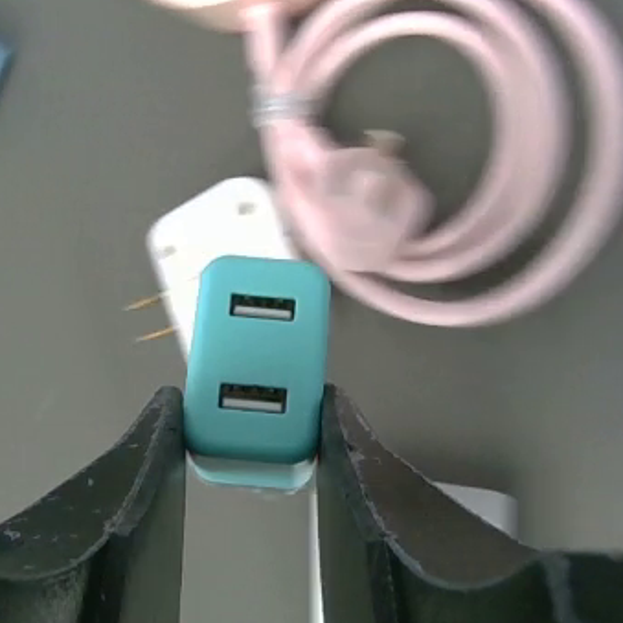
Operator: A robot ignoring depth compares the image sizes of the teal plug at (256, 351) and the white plug at (221, 232). Would it underestimate or overestimate the true size of the teal plug at (256, 351) relative to the white plug at (221, 232)?
Robot: overestimate
Operator: If both were the same real size, which would look bigger in the photo: the teal plug at (256, 351) or the white plug at (221, 232)?
Robot: the teal plug
